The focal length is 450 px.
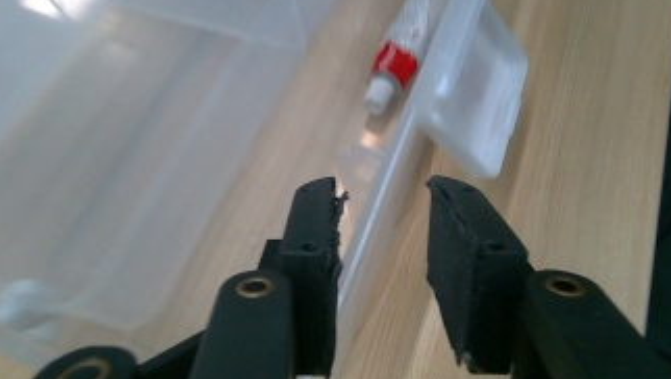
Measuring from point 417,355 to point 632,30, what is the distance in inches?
9.38

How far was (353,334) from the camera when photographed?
22.1cm

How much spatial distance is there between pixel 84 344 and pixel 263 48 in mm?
207

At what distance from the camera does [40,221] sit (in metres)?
0.27

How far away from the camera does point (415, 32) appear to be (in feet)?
0.90

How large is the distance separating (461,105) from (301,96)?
0.13 metres

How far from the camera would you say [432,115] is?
0.538 feet

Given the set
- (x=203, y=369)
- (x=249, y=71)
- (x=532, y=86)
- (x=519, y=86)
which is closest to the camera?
(x=203, y=369)

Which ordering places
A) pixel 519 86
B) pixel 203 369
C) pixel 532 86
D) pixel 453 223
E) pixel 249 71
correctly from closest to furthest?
pixel 203 369, pixel 453 223, pixel 519 86, pixel 532 86, pixel 249 71

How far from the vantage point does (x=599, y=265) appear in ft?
0.72

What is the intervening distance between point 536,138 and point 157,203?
221 mm

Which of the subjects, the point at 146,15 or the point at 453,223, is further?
the point at 146,15

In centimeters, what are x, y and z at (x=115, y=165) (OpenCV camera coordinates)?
(-13.6, -1.5, 28.0)

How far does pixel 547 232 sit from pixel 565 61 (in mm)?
114

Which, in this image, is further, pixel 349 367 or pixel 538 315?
pixel 349 367

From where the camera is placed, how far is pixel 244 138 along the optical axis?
0.909 feet

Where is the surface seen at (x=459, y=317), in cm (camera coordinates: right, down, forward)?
(2.3, 2.3, 8.2)

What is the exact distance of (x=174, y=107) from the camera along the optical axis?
29.4 cm

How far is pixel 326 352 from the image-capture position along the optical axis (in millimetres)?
79

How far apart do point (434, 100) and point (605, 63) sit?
172 millimetres

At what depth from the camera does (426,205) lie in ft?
0.81

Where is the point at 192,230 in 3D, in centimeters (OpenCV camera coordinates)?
(-8.0, 2.3, 25.5)
